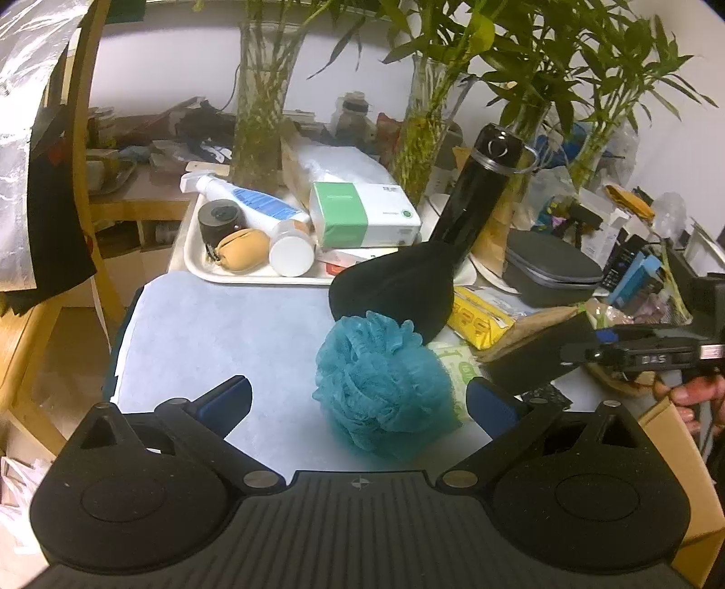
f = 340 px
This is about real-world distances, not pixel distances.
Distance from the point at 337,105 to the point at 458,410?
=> 82.1 centimetres
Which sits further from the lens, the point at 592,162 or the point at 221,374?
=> the point at 592,162
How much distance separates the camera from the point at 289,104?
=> 85.5 centimetres
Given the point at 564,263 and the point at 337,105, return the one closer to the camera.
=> the point at 564,263
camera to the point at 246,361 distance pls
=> 32.3 centimetres
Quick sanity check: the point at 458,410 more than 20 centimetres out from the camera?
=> yep
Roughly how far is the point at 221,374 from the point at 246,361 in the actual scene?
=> 2.9 centimetres
